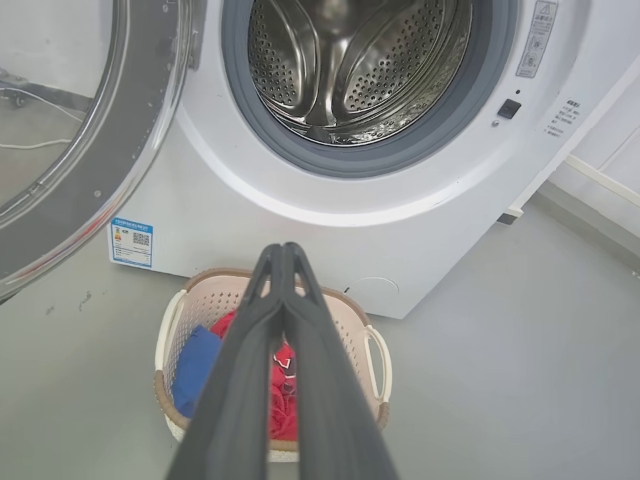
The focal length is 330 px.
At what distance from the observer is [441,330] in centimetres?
80.6

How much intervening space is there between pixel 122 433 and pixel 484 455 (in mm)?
612

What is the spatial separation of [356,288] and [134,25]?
536 millimetres

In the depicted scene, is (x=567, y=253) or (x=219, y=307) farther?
(x=567, y=253)

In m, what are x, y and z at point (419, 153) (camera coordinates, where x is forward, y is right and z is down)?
(0.479, 0.143, -0.126)

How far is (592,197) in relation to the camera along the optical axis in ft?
5.473

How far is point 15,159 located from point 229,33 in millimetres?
259

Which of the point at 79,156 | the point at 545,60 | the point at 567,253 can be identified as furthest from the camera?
the point at 567,253

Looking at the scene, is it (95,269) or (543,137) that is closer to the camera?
(543,137)

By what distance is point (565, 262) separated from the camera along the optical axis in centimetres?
128.9

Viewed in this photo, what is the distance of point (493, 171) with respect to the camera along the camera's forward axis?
19.03 inches

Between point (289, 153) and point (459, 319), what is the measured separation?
64.3 cm

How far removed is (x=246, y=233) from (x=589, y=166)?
1.823m

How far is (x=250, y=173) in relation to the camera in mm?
484

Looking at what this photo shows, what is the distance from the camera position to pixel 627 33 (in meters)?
0.364

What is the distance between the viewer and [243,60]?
0.383m

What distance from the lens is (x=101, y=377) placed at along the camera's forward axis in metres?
0.472

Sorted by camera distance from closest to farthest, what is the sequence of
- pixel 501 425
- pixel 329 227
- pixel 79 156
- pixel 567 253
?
pixel 79 156
pixel 329 227
pixel 501 425
pixel 567 253

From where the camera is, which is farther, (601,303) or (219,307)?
(601,303)

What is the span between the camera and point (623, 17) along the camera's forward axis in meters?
0.353

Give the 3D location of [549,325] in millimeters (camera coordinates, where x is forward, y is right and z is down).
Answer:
(966, 654, 245)

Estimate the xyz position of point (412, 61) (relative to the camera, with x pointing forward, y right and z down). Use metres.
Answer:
(0.713, 0.201, -0.392)

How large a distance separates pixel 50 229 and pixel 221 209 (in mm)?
264
